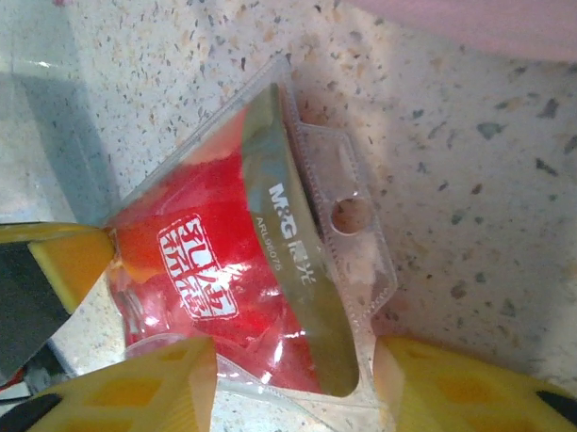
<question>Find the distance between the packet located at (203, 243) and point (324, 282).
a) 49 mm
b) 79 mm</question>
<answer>a</answer>
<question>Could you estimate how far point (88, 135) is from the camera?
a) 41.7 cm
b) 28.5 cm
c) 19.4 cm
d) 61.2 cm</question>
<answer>c</answer>
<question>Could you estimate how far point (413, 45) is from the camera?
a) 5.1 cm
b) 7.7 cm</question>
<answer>b</answer>
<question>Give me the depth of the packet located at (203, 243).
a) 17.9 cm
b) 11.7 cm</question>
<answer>b</answer>
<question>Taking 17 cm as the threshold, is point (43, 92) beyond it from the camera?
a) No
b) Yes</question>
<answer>b</answer>
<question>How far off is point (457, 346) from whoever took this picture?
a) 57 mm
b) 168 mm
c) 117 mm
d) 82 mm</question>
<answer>d</answer>
